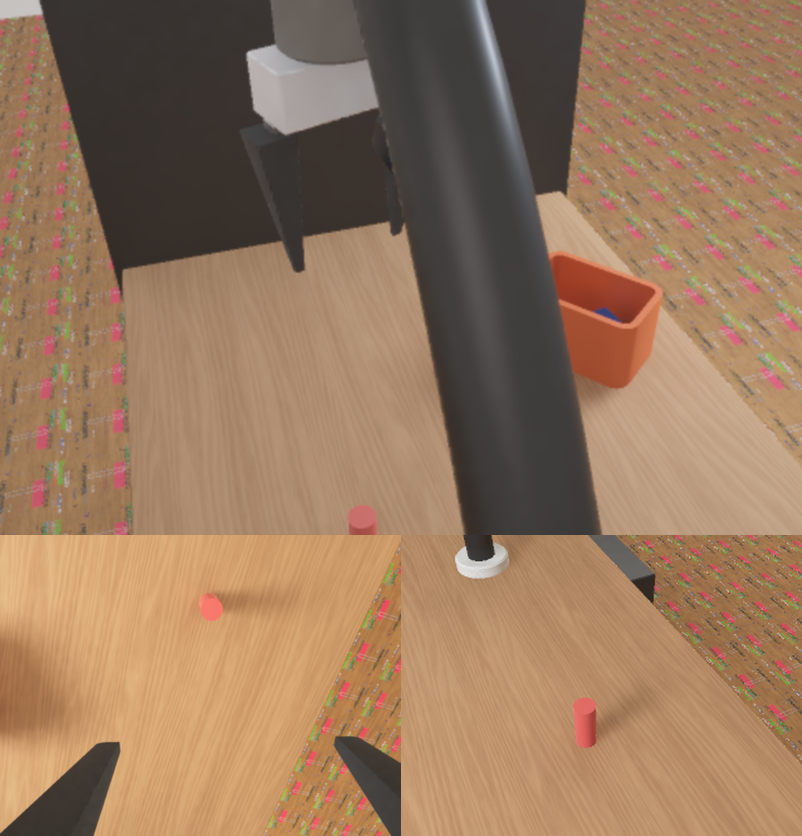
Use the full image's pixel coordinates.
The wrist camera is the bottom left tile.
Along the gripper frame's vertical axis, how far is the cylinder from where the gripper points (centimetres)? -> Up 0.9 centimeters.
How far must the jaws travel forward to reach the level of the cylinder (centimetres)? -> 27.5 centimeters.
